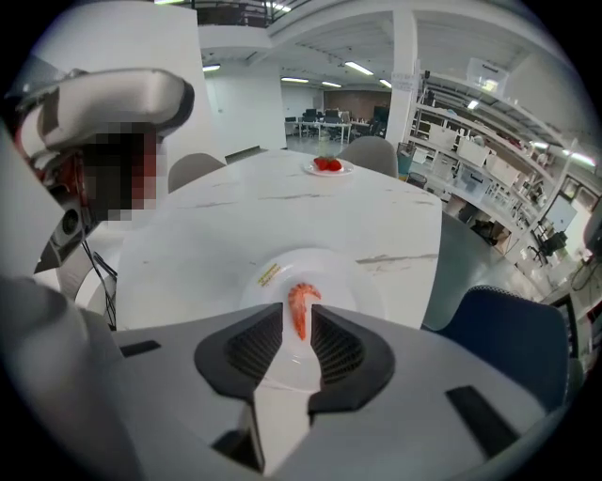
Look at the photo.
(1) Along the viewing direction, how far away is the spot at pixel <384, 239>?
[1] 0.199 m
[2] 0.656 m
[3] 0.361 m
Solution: 1
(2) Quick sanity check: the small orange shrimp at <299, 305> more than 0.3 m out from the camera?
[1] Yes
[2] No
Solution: 2
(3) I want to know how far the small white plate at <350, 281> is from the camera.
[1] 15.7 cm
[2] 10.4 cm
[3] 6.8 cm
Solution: 1
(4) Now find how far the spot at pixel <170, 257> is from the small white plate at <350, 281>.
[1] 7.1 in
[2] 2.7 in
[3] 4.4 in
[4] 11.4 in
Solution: 4
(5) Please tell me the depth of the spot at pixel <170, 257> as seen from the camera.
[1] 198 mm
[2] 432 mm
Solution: 1
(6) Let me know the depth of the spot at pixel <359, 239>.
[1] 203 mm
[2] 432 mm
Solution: 1
